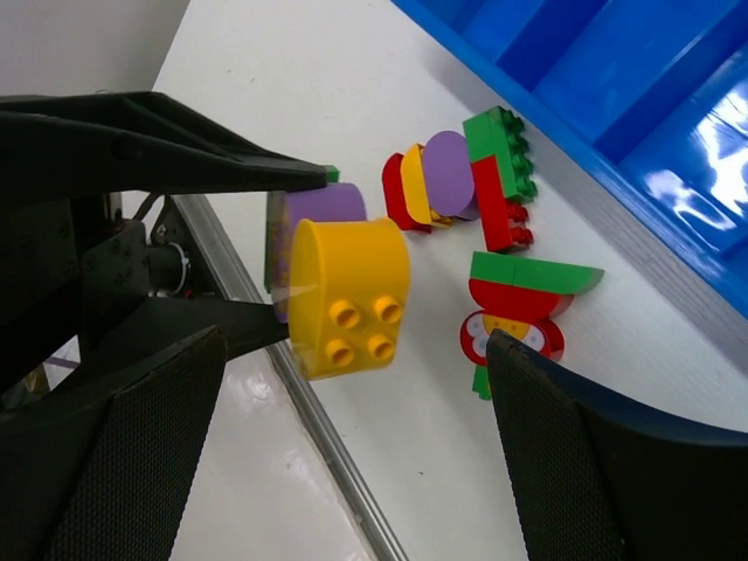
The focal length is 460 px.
Operator: How far off is the blue tray seen at (676, 129) from whoever took this picture?
(a) 45.2 inches
(b) 10.5 inches
(c) 27.7 inches
(d) 17.0 inches
Robot: b
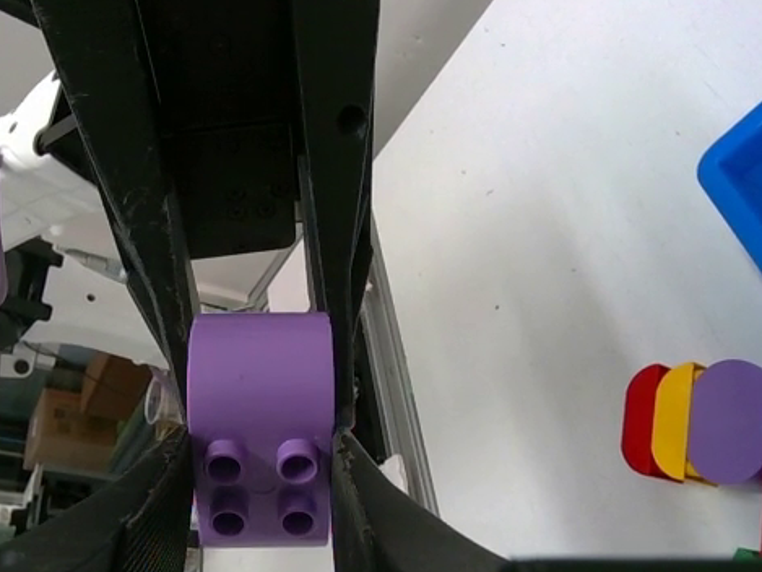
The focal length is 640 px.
Operator: How far off is the purple lego seen at (260, 381) from whoever took this picture?
(a) 5.4 inches
(b) 1.3 inches
(c) 2.6 inches
Robot: a
